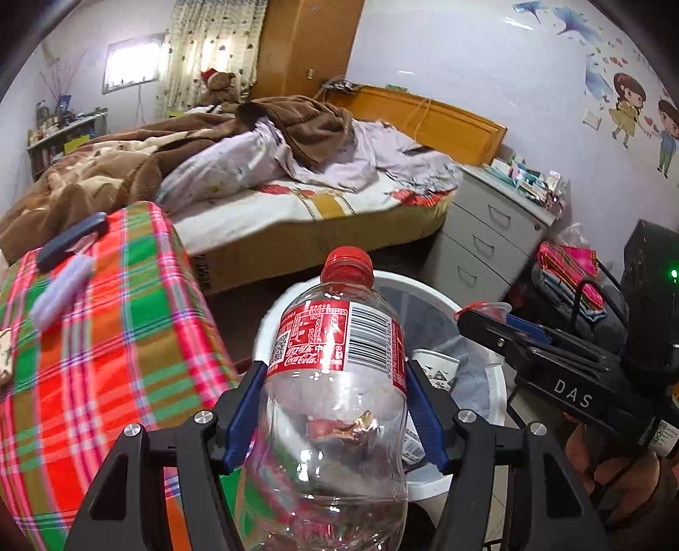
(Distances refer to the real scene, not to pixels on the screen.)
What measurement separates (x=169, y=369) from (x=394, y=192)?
881 millimetres

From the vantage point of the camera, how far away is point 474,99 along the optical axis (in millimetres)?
955

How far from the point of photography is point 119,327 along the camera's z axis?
183mm

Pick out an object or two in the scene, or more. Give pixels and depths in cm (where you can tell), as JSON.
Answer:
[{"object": "bed", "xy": [297, 199], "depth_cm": 66.1}, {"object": "white trash bin", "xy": [441, 305], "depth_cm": 28.9}, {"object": "dark blue case", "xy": [71, 239]}, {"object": "plaid cloth", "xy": [106, 339]}, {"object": "pale wrapper", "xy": [60, 292]}, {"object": "empty clear Coca-Cola bottle", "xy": [335, 381]}]

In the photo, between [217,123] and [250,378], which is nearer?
[250,378]

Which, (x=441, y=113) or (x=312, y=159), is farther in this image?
(x=441, y=113)

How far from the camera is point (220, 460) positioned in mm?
60

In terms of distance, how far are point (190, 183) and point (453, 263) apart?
3.196 feet

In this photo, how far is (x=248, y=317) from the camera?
0.76 m

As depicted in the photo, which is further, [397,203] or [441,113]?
[441,113]

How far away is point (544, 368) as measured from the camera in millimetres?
84

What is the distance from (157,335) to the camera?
0.19 metres

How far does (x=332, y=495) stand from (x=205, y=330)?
193 mm

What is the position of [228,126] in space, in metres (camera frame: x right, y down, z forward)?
(-0.376, -0.594, 0.708)

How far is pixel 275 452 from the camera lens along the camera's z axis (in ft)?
0.25

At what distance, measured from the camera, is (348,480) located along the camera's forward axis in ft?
0.22

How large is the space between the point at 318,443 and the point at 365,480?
20mm

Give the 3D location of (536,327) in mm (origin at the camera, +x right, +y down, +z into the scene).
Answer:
(145, 22, 148)
